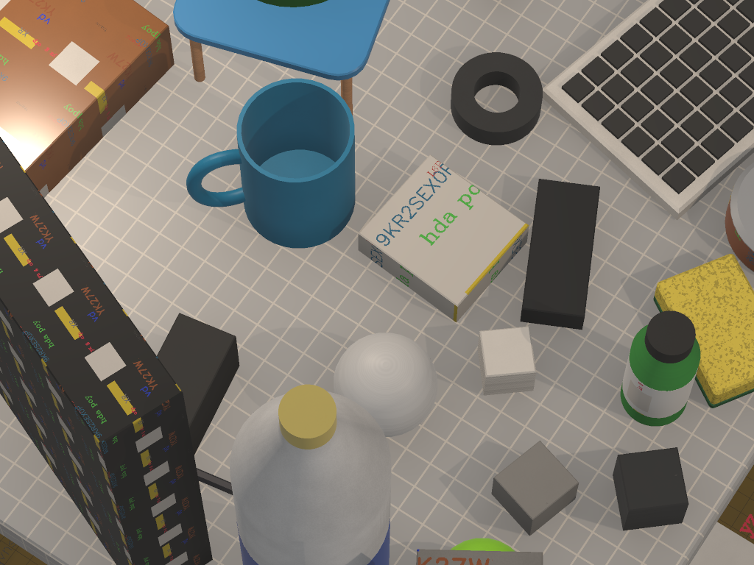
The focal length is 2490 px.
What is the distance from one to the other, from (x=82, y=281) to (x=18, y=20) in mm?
384

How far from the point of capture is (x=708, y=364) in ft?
5.265

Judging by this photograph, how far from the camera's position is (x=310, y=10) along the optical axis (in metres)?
1.644

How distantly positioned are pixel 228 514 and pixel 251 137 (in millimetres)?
249

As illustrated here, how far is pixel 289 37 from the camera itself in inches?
64.39

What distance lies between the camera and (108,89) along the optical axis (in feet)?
5.444

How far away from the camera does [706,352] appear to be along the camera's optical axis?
5.277ft

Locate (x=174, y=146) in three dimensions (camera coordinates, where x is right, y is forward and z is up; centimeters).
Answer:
(-13.8, 169.9, 9.3)

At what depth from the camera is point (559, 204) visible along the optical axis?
5.436ft

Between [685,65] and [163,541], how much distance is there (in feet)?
1.659

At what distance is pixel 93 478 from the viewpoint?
1.418 metres

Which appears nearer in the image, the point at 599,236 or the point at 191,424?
the point at 191,424

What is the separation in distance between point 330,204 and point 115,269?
154 mm

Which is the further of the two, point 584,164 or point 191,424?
point 584,164

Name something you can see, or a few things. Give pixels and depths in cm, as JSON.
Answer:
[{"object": "mug", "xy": [289, 147], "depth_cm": 168.9}]

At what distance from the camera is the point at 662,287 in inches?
64.08

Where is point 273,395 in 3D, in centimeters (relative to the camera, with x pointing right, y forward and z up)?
(-6.7, 162.3, -7.4)
